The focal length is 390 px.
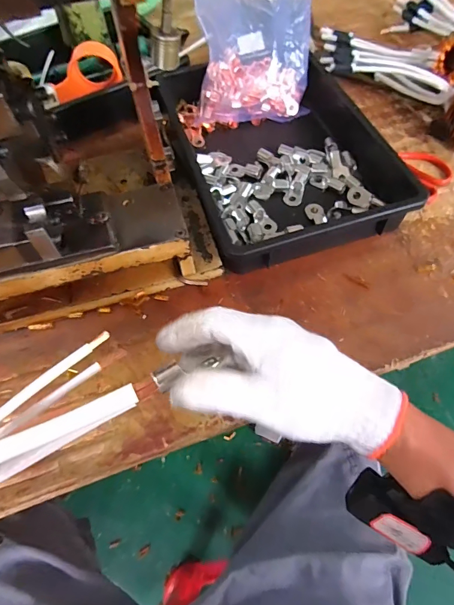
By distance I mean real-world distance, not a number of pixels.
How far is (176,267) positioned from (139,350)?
0.104m

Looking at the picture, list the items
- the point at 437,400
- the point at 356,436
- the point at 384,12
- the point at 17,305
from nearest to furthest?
the point at 356,436 < the point at 17,305 < the point at 384,12 < the point at 437,400

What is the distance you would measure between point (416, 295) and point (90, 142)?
0.528 metres

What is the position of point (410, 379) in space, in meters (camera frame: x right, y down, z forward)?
(0.555, 0.233, 1.181)

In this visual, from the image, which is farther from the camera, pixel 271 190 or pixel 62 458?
pixel 271 190

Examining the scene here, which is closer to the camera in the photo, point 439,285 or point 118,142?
point 439,285

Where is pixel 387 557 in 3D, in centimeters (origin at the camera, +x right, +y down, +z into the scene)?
(18.8, 29.9, 45.8)

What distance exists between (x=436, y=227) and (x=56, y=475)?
51.9cm

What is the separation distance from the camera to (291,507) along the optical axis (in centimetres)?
51.6

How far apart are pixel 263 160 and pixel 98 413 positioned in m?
0.431

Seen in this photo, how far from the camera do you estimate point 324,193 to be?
21.04 inches

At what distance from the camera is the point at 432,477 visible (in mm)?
231

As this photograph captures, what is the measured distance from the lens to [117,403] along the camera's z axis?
262 mm

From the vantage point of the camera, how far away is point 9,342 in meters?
0.443

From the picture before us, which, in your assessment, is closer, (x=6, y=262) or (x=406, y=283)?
(x=6, y=262)

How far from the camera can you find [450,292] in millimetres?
453

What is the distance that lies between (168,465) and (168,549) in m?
0.194

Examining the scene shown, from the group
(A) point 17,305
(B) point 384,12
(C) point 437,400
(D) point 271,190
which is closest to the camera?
(A) point 17,305

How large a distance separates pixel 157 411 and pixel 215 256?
0.630ft

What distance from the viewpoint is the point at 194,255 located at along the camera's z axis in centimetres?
47.4

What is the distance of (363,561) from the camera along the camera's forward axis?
435mm

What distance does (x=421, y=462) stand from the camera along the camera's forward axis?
232 millimetres

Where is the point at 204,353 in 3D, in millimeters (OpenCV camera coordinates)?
(-17, 39, 303)
